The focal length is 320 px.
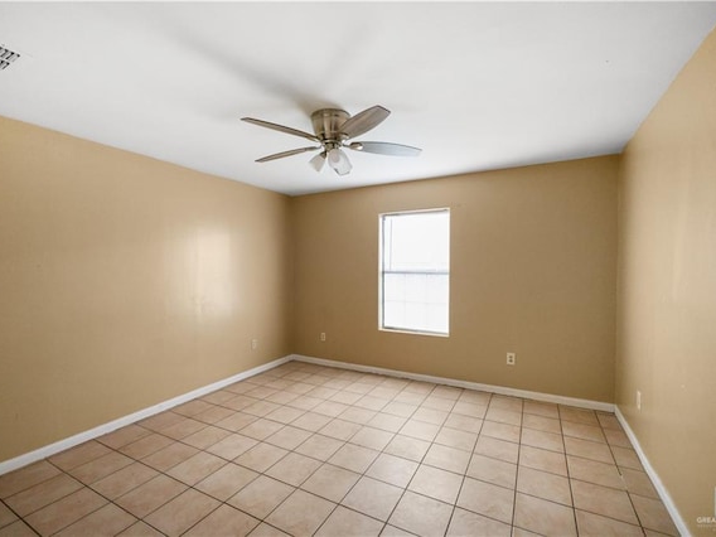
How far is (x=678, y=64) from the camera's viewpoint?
5.28ft

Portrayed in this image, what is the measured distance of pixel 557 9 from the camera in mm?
1280

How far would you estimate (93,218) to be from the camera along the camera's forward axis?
2742 millimetres

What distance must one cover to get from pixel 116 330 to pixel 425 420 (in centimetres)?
290

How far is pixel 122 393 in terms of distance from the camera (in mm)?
2917

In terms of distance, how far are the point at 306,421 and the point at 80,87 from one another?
9.64ft

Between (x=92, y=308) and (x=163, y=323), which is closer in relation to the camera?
(x=92, y=308)

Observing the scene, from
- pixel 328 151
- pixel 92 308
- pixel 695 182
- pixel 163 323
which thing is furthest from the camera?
pixel 163 323

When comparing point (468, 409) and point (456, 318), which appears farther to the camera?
point (456, 318)

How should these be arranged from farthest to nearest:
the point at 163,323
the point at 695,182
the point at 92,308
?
1. the point at 163,323
2. the point at 92,308
3. the point at 695,182

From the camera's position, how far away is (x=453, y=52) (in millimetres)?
1553

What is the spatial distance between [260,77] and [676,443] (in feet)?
10.0

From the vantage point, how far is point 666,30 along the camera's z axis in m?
1.38

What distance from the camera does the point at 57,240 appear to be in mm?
2538

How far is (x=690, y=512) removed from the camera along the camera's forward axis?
155 cm

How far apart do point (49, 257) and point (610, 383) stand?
4970 millimetres

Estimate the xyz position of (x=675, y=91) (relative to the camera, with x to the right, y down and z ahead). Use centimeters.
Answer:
(179, -100, 174)

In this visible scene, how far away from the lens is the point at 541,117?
223 cm

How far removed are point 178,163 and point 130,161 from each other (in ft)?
1.44

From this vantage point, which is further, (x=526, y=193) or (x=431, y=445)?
(x=526, y=193)

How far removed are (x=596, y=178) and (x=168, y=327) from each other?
177 inches

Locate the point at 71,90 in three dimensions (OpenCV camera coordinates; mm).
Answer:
(-1717, -1070, 1955)

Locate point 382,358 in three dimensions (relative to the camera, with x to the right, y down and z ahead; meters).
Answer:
(0.33, 1.19, 4.20)
